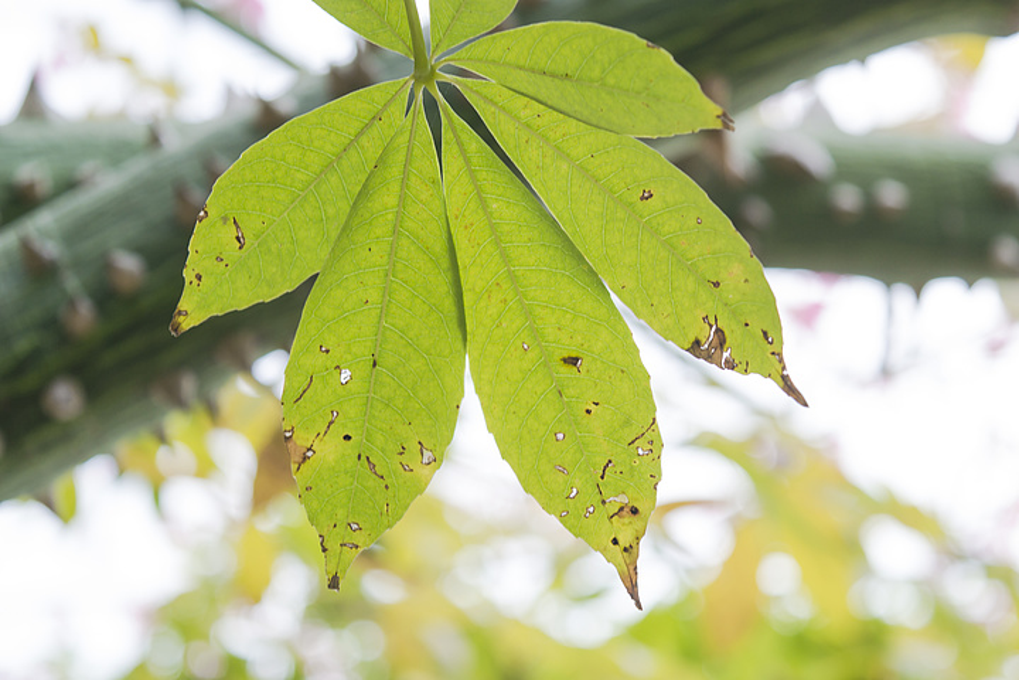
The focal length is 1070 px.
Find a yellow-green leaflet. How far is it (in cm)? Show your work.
Location: (549, 357)
Opposite edges: (447, 106), (638, 604)
Size in pixels = sqrt((638 - 447)^2 + (604 - 106)^2) = 533 px
Real size ≈ 11.3 cm
Distance from the camera = focal length * real size / size in pixels = 1070 * 11.3 / 533 = 22.7 cm
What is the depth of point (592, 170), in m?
0.223
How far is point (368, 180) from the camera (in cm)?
22.9
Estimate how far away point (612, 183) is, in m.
0.222
